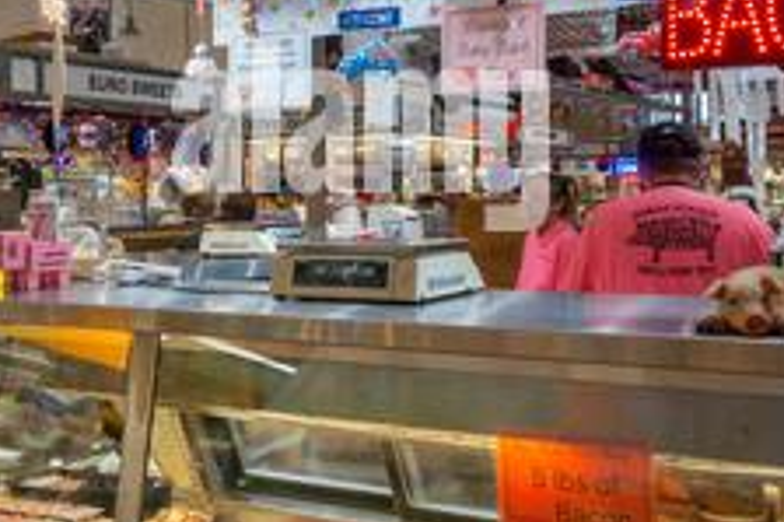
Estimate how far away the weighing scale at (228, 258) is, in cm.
289.5
